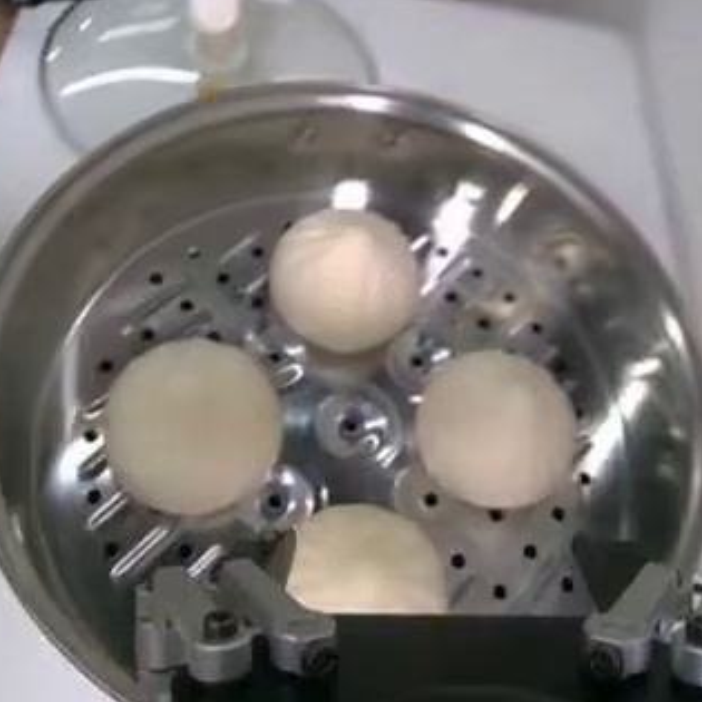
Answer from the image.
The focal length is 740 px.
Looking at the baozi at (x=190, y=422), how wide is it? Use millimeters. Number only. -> 73
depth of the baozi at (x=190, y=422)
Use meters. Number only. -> 0.294
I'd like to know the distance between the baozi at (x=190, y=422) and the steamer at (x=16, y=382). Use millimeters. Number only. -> 70
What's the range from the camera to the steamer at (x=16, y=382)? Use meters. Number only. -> 0.292
